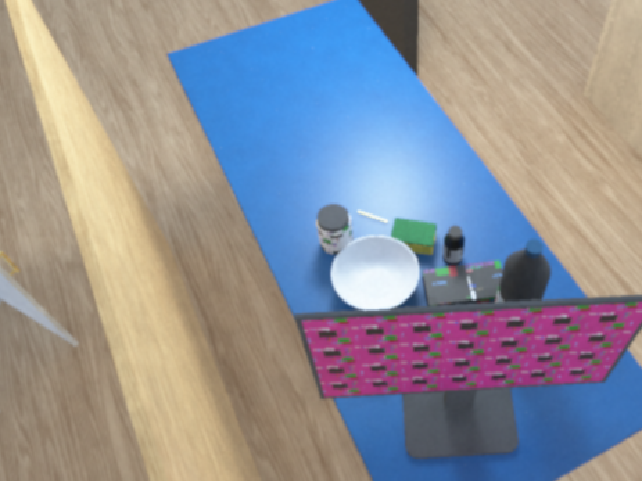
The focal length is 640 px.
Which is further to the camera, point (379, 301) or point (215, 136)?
point (215, 136)

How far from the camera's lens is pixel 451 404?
122.1cm

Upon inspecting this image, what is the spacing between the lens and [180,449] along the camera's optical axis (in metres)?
1.014

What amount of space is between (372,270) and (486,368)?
458 millimetres

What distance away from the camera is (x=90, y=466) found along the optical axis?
2141 millimetres

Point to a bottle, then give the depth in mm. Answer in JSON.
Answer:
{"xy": [454, 246], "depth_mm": 1377}

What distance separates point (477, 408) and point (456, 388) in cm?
14.9

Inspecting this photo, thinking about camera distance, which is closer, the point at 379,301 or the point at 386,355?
the point at 386,355

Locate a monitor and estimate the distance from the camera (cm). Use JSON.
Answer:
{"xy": [469, 361], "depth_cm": 102.5}

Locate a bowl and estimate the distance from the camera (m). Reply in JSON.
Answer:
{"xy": [375, 272], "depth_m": 1.451}

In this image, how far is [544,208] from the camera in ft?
8.175

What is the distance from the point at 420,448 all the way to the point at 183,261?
154.0 centimetres

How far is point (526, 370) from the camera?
1060 millimetres

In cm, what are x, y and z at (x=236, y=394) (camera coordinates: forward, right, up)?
(221.4, -27.8, -51.9)

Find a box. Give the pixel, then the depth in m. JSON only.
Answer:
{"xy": [462, 283], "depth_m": 1.369}

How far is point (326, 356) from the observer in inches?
39.67

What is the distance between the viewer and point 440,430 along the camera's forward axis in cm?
122.7

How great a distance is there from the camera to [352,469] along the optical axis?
6.639 ft

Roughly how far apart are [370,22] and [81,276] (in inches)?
56.85

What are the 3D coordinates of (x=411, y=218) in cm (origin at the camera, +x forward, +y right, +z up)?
(152.8, 21.7, 5.3)
